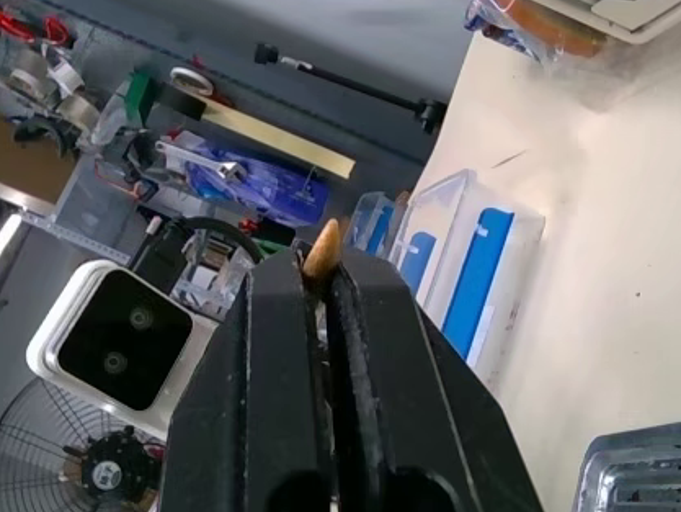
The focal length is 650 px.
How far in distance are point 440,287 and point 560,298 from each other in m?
0.079

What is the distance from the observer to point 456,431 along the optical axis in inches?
2.54

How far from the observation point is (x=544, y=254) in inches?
19.02

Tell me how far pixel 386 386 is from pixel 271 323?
0.59 inches

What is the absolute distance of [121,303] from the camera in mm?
227

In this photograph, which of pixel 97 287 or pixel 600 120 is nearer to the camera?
pixel 97 287

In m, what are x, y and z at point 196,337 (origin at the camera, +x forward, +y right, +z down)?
(0.243, -0.054, 0.031)

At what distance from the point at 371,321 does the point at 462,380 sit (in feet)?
0.039

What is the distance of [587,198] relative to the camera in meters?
0.459

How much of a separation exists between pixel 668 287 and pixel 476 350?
0.132 metres

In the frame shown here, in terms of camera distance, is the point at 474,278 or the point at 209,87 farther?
the point at 209,87

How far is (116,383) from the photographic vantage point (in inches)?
8.82

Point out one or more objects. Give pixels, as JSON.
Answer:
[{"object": "fan", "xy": [71, 491]}]

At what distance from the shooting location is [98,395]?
0.725ft

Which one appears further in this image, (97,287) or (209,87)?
(209,87)

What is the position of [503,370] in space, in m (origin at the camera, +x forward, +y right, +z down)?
(0.463, 0.112, 0.078)

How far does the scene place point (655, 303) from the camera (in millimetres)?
347

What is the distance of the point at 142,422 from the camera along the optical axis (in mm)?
233
